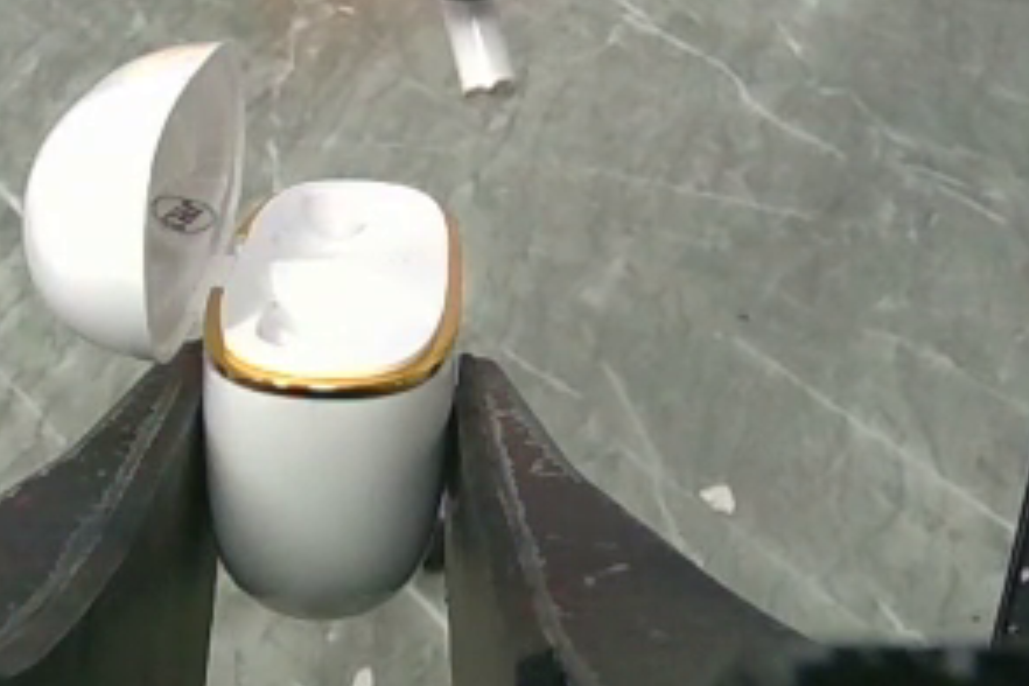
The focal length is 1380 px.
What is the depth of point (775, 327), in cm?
40.9
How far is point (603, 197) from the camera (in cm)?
45.6
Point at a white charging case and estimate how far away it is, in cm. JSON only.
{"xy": [320, 299], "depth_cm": 12.4}
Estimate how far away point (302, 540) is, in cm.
11.8
